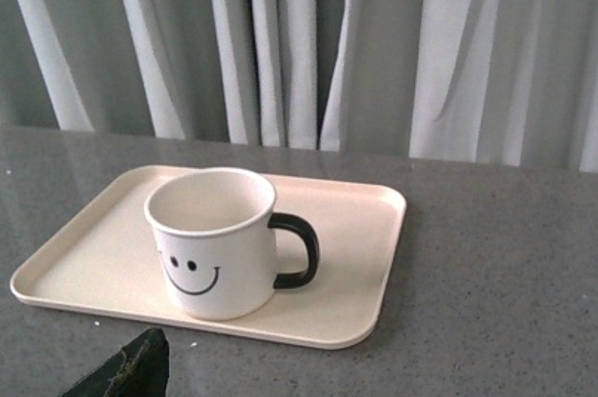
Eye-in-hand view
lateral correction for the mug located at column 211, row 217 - left
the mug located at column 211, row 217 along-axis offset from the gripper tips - 34.5 cm
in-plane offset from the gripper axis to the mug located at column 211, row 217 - left by 13.6 cm, down by 17.5 cm
